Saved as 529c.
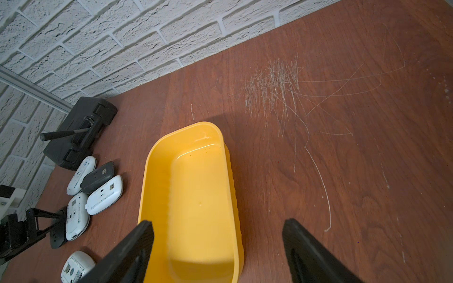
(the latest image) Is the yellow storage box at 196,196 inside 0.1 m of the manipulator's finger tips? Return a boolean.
false
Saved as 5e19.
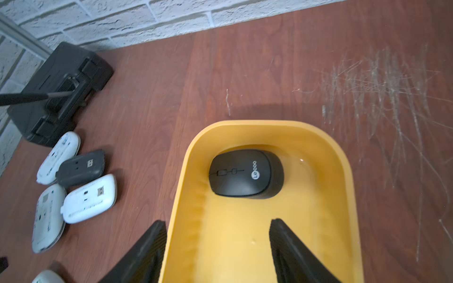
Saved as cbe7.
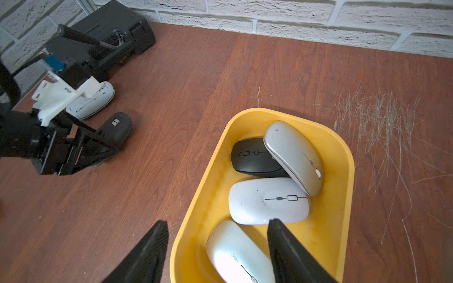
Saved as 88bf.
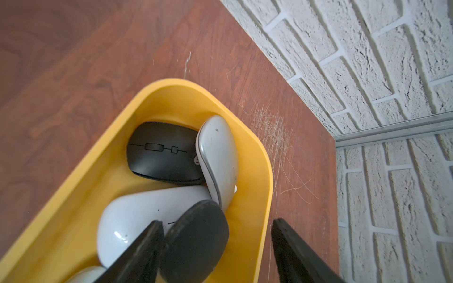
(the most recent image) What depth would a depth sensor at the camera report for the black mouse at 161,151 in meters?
0.155 m
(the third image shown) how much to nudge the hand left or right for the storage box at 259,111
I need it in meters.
0.060 m to the right
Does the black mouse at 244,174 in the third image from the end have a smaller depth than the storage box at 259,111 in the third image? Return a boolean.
true
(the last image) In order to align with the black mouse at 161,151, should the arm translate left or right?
left
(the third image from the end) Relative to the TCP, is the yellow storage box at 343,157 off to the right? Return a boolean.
true
